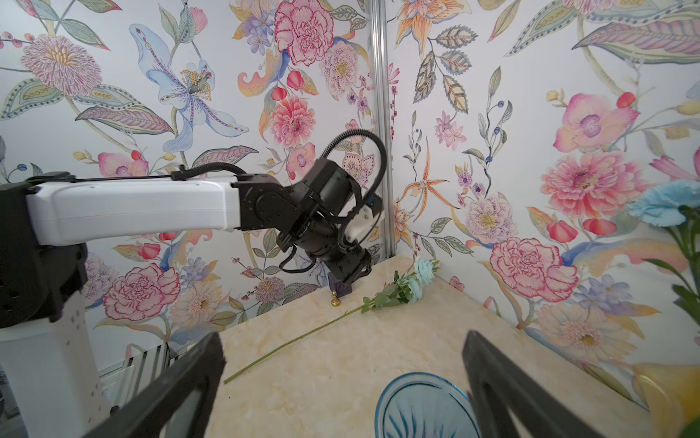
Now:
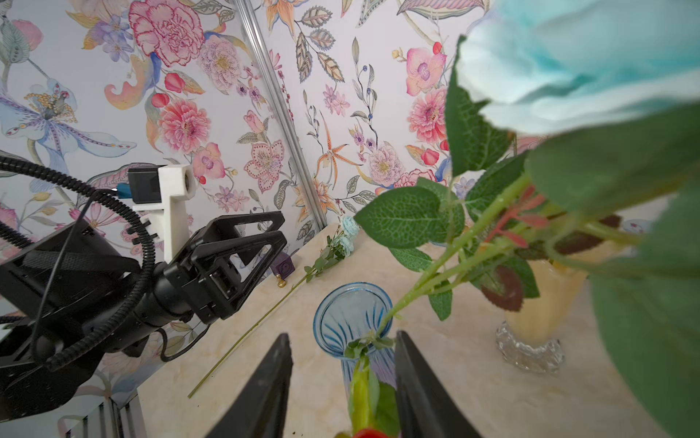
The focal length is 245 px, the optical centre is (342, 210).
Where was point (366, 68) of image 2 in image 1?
[503, 104]
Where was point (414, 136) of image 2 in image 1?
[546, 199]
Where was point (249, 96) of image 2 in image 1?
[357, 105]
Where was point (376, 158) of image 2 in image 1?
[480, 207]
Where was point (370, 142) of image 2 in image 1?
[478, 188]
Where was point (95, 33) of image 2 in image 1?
[245, 26]
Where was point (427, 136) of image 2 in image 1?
[567, 206]
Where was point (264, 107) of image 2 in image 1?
[367, 118]
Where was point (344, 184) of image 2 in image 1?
[429, 221]
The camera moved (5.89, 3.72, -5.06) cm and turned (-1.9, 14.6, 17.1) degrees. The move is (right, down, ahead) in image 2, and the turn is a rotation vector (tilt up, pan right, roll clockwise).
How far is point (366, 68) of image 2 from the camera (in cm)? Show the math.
In image 1: (503, 104)
Lens distortion: small, but non-square pixels can throw off triangulation
Depth ≈ 59.1 cm
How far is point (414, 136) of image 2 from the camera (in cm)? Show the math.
In image 1: (546, 199)
Lens distortion: small
With the camera's turn undone = (546, 199) rotated by (1.9, -14.6, -17.1) degrees = (448, 151)
Disparity in x = 448 - 414 = 34 px
Pixels from centre = 448 - 342 = 106 px
Depth = (focal length * move right - pixels from centre * move ahead) / disparity = (245 * 5.89 - 106 * (-5.06)) / 34 = (1443.05 - (-536.36)) / 34 = 1979.41 / 34 = 58.2 cm
